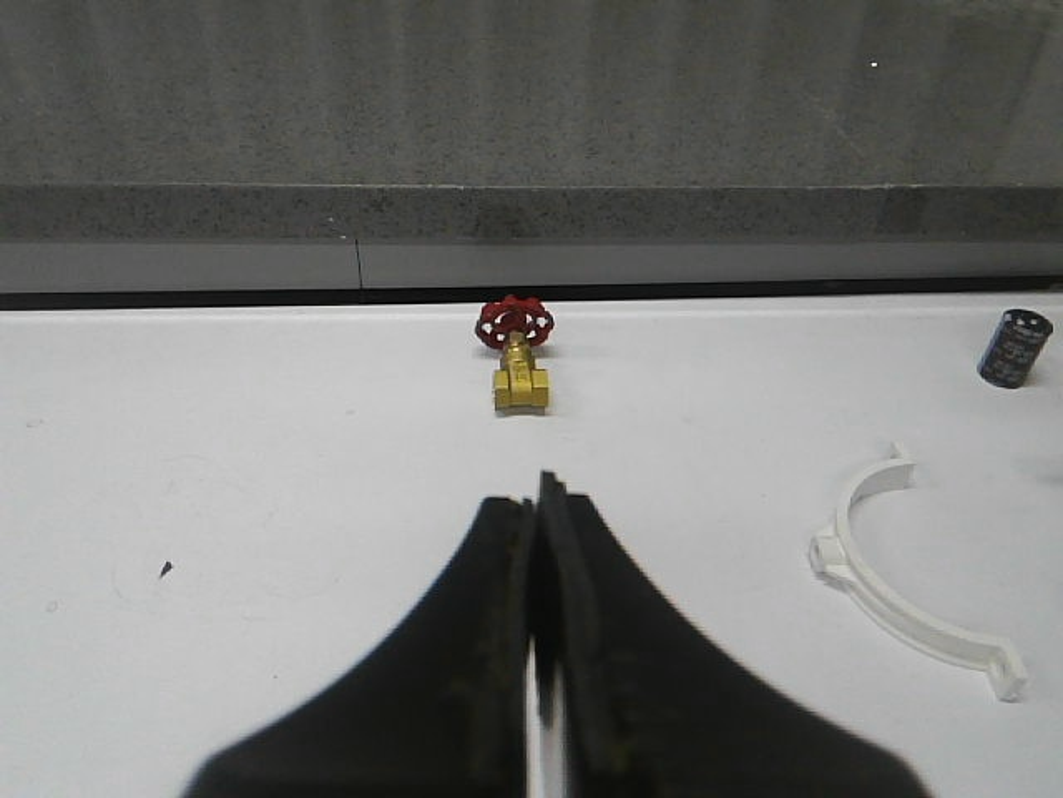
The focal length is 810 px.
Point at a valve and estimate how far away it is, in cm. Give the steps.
Location: (515, 325)
Edges: (514, 298), (514, 406)
Apparent size = 406 - 298 = 108 px
Actual size ≈ 7.2 cm
Distance = focal length * actual size / apparent size = 810 * 7.2 / 108 = 54.0 cm
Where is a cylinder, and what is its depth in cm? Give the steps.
Location: (1023, 331)
Edges: (993, 384), (1033, 312)
Apparent size = sqrt((1033 - 993)^2 + (384 - 312)^2) = 82 px
Actual size ≈ 5.3 cm
Distance = focal length * actual size / apparent size = 810 * 5.3 / 82 = 52.4 cm
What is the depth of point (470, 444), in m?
0.488
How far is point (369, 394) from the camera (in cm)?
51.9
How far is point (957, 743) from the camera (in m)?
0.356
